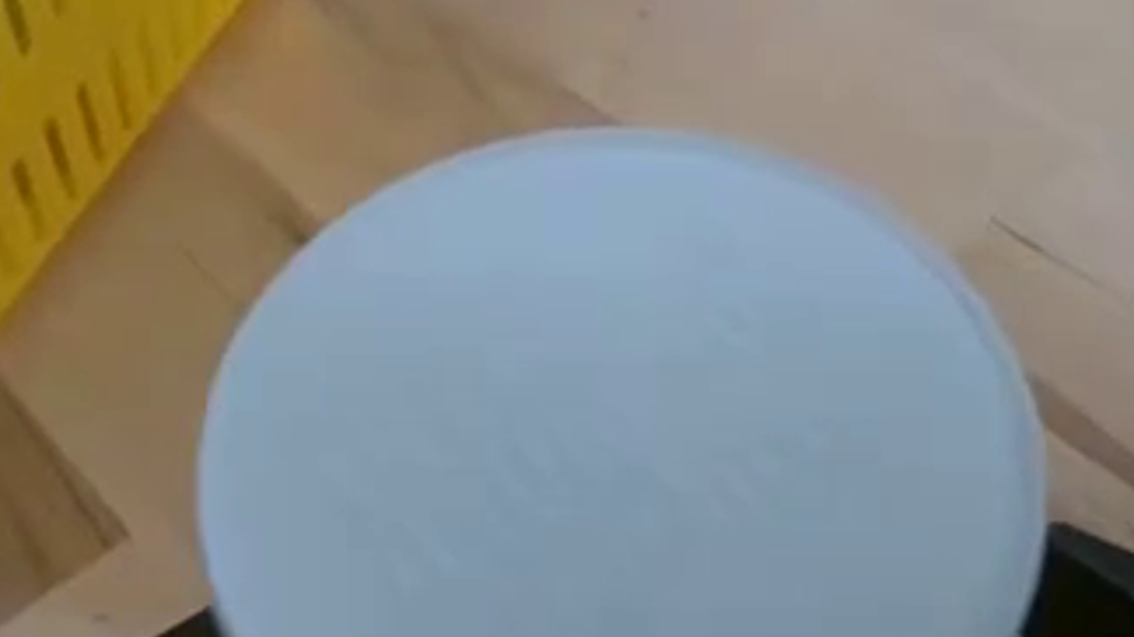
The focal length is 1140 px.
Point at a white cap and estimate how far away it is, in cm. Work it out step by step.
Location: (624, 435)
Edges: (201, 497), (1041, 497)
Span in the image = 1041 − 201 = 840 px
Real span ≈ 5.1 cm
Distance = focal length × real span ÷ span in the image = 1140 × 5.1 ÷ 840 = 6.9 cm
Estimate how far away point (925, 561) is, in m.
0.07
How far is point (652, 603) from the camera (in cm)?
6.4
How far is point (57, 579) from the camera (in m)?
0.13
